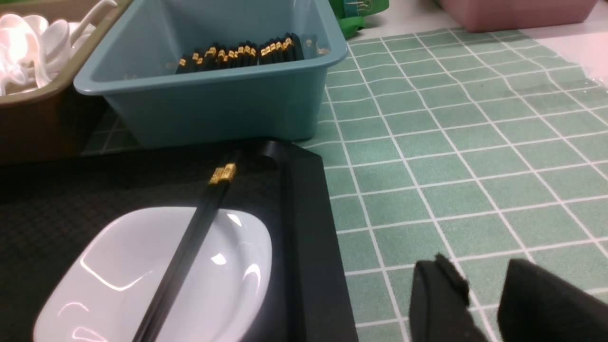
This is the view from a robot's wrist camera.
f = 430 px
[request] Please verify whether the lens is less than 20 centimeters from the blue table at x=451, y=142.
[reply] Nope.
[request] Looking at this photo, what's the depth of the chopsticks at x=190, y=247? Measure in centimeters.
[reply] 26.7 centimeters.
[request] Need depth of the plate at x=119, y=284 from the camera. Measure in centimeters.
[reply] 27.6 centimeters.
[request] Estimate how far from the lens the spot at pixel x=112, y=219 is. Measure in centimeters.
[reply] 34.2 centimeters.
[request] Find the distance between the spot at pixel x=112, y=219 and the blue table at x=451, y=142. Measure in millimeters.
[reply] 297 millimeters.
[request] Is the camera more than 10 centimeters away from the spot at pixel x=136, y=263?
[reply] Yep.
